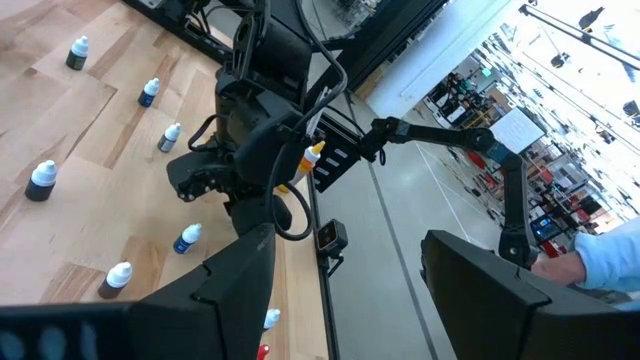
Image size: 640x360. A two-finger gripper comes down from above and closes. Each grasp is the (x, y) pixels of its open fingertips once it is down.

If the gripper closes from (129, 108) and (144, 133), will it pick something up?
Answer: No

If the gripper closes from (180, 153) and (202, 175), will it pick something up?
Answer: No

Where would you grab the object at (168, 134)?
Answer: [[160, 129], [177, 153]]

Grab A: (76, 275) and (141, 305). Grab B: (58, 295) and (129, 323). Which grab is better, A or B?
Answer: A

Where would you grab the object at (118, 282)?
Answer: [[91, 277], [134, 293]]

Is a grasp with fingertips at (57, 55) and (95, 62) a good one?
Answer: Yes

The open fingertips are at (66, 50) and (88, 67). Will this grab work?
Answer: Yes

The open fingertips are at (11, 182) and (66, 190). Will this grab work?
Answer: Yes

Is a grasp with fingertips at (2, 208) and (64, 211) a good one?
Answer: No

